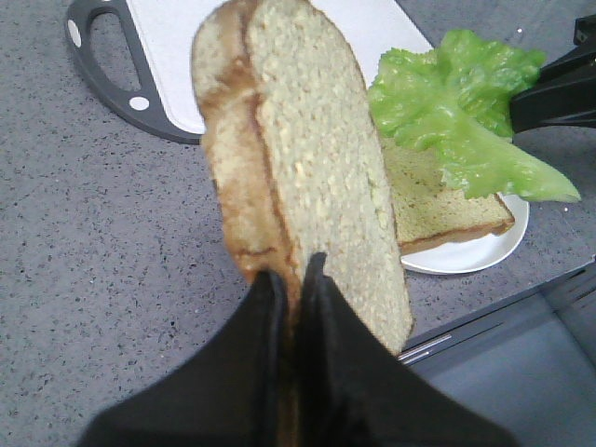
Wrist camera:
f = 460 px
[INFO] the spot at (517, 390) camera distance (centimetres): 110
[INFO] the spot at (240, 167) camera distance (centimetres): 11
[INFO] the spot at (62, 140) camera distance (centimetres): 35
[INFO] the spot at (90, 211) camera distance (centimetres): 32
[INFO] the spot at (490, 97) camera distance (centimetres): 29
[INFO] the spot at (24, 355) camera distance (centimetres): 26
